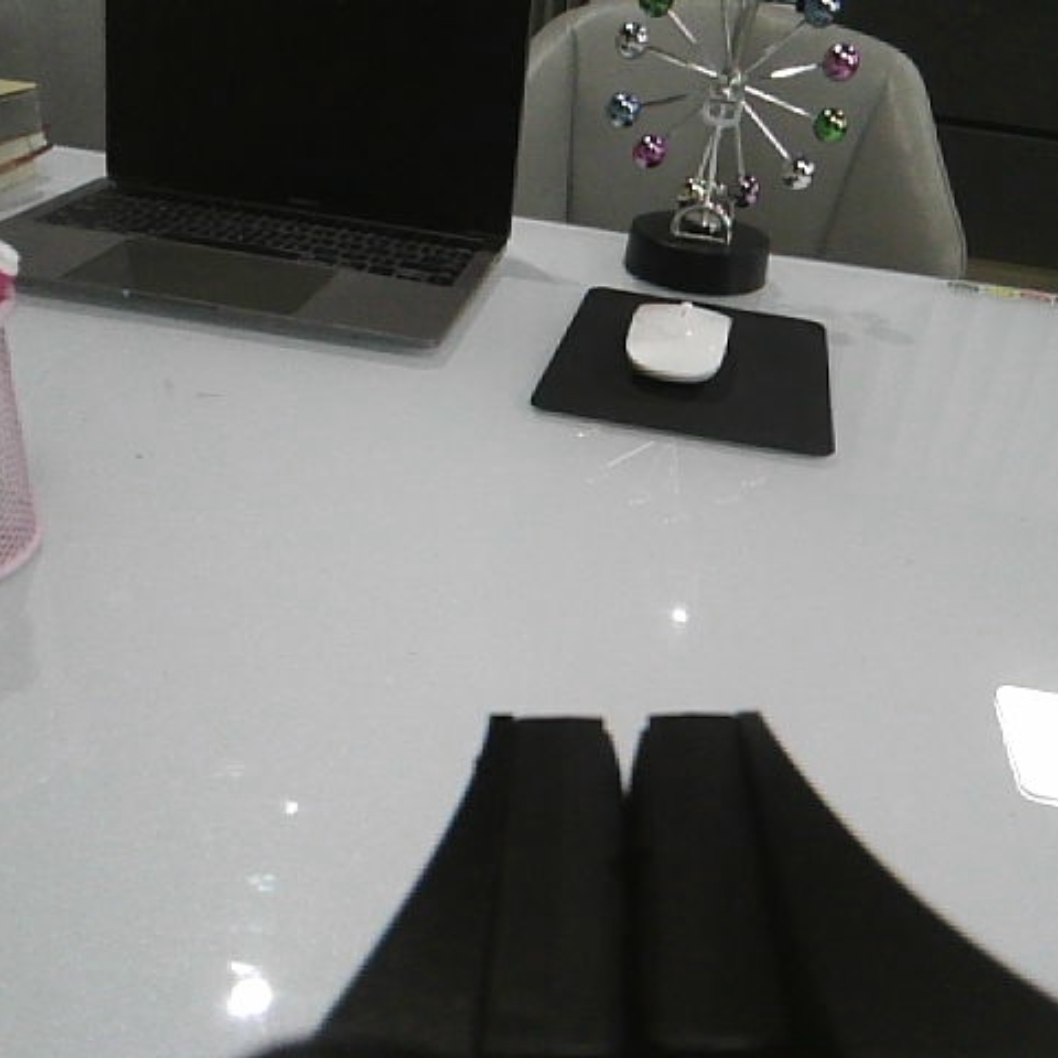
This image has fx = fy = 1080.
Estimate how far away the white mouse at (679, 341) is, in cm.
62.4
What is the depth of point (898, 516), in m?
0.52
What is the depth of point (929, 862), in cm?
33.7
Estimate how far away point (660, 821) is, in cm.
9.8
